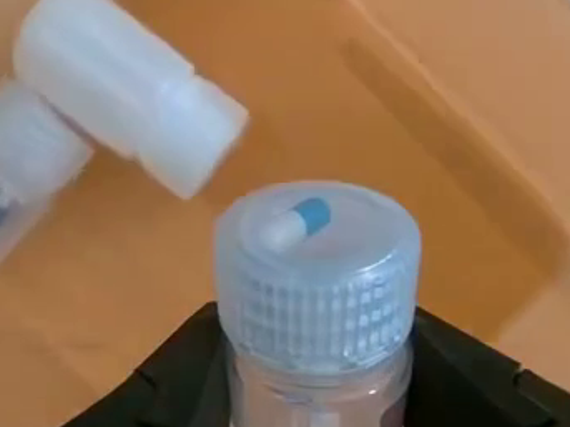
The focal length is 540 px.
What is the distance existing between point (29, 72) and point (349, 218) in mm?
96

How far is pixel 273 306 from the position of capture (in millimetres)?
74

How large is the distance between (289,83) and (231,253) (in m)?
0.098

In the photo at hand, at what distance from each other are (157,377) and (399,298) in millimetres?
36

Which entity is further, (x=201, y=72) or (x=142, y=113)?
(x=201, y=72)

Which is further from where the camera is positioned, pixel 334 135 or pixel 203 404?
pixel 334 135

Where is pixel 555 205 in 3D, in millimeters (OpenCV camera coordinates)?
(84, -2, 169)

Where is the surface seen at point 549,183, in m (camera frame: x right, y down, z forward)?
(0.081, -0.009, 0.168)

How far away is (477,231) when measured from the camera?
0.553ft

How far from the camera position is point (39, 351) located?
17.0 cm

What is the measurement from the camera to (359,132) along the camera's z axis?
6.53 inches

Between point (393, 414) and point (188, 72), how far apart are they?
9.8 cm

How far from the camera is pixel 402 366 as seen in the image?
0.279ft

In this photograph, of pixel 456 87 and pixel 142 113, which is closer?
pixel 142 113

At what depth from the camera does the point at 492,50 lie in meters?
0.165

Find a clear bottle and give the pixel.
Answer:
(319, 344)

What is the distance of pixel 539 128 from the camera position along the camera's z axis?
16.7 cm

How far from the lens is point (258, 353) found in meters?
0.077
